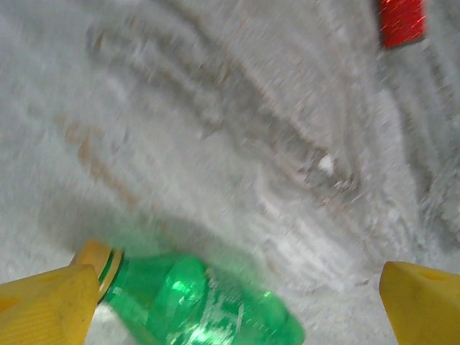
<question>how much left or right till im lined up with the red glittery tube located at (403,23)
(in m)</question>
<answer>Right 0.172 m</answer>
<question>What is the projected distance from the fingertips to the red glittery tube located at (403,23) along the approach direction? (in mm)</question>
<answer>261 mm</answer>
